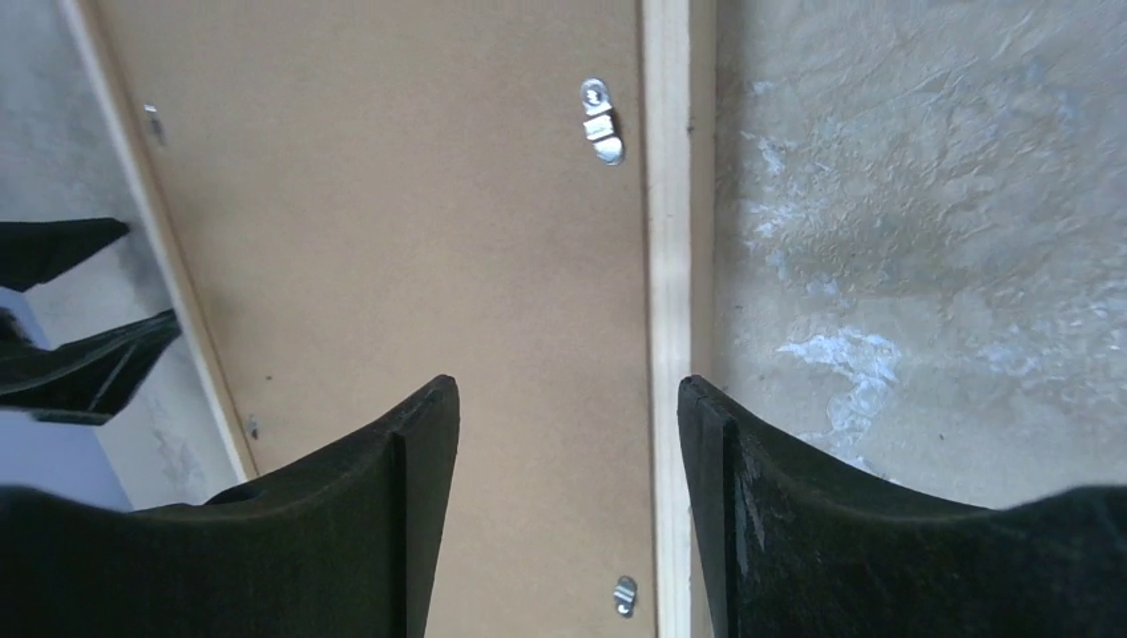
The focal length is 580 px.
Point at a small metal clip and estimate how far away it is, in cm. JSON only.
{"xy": [600, 126], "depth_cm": 17.7}
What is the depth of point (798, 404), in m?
0.18
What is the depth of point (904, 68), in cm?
13.8
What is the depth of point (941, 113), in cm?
13.7
